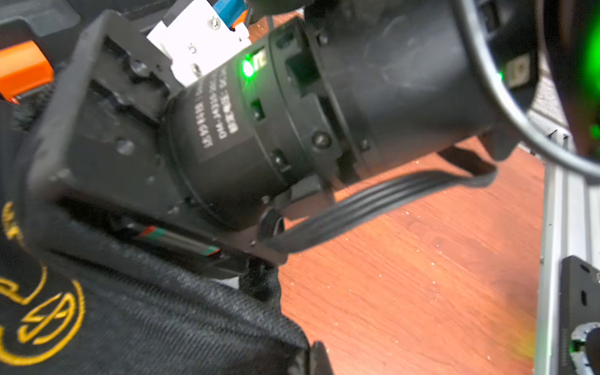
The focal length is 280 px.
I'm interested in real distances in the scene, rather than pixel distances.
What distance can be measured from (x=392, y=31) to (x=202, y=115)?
2.35 inches

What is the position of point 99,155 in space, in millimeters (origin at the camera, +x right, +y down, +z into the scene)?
(-50, -8, 73)

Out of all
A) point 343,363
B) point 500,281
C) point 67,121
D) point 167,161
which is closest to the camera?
point 67,121

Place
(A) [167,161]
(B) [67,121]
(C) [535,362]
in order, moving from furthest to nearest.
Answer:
(C) [535,362], (A) [167,161], (B) [67,121]

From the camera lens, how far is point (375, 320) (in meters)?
0.229

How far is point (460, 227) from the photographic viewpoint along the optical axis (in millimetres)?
294

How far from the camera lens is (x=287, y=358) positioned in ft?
0.312

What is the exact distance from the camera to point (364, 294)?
0.779 feet

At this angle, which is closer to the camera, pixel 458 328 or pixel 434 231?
pixel 458 328

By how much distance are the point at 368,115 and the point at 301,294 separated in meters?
0.181

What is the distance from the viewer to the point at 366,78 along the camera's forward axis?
0.247ft

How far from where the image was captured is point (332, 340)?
0.704 feet

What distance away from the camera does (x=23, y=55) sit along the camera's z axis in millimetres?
210

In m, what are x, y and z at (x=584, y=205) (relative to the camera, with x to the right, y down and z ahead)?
(0.373, 0.021, 0.350)

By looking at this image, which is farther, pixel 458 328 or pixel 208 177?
pixel 458 328

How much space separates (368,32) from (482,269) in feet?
0.937

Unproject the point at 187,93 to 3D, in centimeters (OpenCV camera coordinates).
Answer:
(-3.7, -2.9, 9.4)

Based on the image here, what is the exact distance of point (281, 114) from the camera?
0.083 m

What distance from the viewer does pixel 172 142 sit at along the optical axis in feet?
0.296

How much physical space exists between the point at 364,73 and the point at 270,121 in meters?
0.029

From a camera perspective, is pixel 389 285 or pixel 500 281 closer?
pixel 389 285

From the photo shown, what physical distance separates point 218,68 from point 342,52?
4.2 centimetres

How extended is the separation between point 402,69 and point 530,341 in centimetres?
30.3
